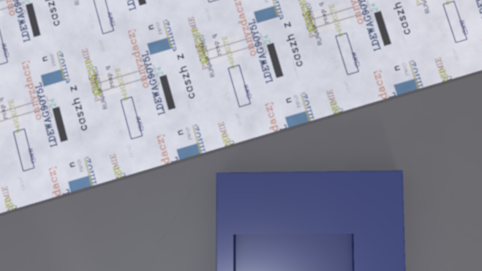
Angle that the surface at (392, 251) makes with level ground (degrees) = 0
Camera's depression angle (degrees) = 79
